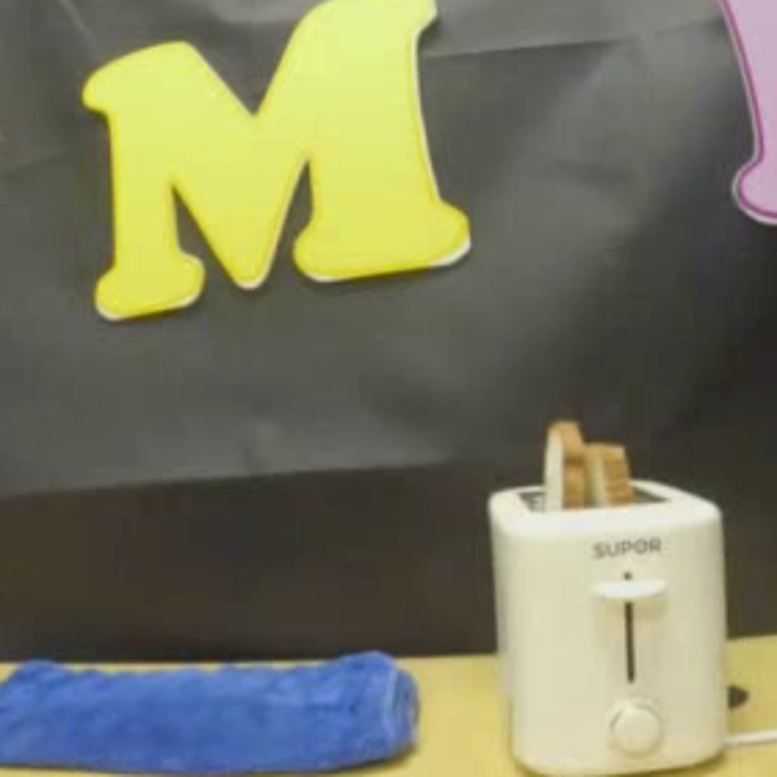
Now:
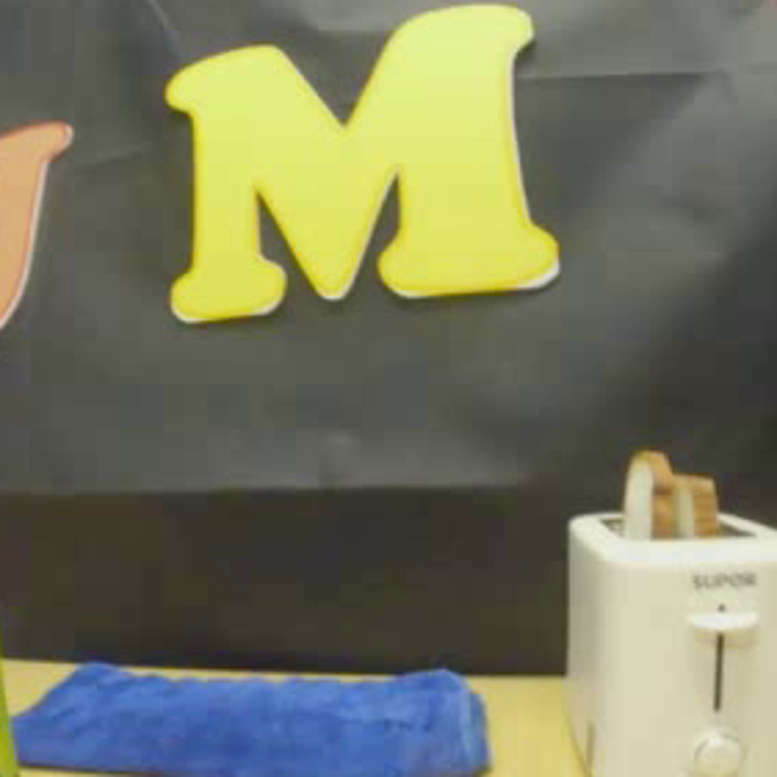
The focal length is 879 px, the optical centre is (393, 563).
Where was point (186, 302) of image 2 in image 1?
[109, 299]
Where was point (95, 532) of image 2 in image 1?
[33, 532]
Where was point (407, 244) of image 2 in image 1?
[320, 229]
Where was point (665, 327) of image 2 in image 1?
[579, 297]
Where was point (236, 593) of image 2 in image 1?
[172, 585]
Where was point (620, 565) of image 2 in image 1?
[526, 537]
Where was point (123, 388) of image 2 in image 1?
[52, 387]
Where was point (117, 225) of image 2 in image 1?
[41, 227]
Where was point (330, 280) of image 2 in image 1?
[246, 269]
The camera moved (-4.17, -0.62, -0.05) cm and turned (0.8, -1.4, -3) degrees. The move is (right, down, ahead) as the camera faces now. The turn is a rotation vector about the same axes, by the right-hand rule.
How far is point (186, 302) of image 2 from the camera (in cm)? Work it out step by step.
In image 1: (109, 299)
Lens distortion: too large to triangulate
Depth ≈ 79.2 cm
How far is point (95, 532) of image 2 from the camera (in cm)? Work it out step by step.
In image 1: (33, 532)
Lens distortion: too large to triangulate
Depth ≈ 83.0 cm
